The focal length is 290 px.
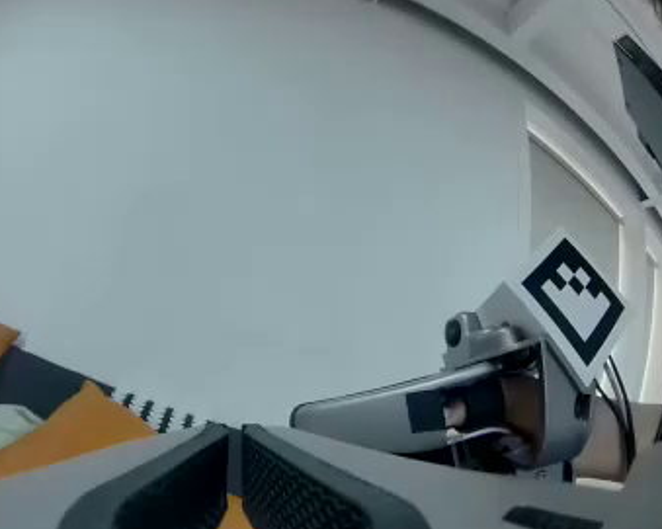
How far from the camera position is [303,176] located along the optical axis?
41.53 inches

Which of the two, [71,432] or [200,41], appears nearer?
[71,432]

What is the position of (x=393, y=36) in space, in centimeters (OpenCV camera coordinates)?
(37.4, -112.8, 134.4)

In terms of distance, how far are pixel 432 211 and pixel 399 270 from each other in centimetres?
29.6

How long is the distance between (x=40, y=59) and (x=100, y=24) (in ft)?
1.06

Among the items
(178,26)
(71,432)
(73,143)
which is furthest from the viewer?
(178,26)

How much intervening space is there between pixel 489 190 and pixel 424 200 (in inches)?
15.50

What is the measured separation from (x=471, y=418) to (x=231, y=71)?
1302 mm

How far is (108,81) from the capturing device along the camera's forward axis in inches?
33.62

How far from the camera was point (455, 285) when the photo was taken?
122.2 cm

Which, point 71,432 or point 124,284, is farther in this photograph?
point 124,284

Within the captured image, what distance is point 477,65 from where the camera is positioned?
1.52m

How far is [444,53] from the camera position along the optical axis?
144.0 cm

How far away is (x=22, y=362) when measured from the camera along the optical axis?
1.865 ft

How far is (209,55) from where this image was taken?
100.7 centimetres

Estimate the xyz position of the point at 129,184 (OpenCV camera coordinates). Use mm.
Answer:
(-664, -290, 834)

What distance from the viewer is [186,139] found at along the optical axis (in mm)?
926

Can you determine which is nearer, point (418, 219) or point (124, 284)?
point (124, 284)

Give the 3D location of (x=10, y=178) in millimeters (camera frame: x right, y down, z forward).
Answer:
(-1146, -360, 665)

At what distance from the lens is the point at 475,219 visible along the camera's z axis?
131.1cm

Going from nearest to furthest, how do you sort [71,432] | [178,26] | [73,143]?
[71,432], [73,143], [178,26]

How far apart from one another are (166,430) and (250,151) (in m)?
0.97

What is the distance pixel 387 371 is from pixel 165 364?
30.34 inches
